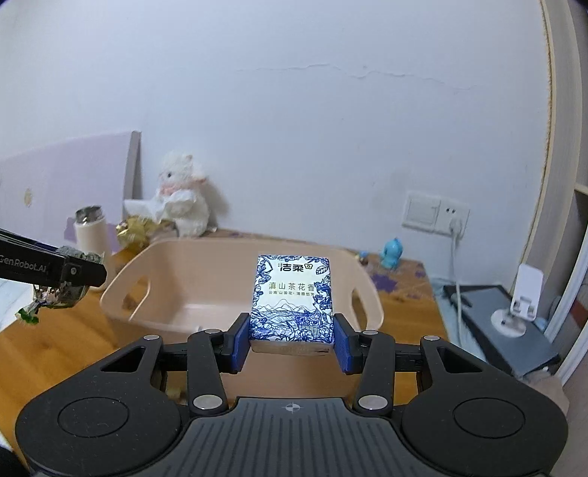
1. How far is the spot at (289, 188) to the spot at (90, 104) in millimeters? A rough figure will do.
821 mm
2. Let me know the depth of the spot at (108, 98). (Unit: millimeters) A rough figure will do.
718 mm
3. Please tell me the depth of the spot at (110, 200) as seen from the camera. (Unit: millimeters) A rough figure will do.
742 mm
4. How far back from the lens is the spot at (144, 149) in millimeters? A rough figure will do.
756 mm
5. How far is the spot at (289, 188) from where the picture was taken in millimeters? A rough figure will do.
704 mm
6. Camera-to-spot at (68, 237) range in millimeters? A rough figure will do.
818 mm
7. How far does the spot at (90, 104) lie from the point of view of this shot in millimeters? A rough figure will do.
738 mm
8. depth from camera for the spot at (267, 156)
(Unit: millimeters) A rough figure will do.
687 mm
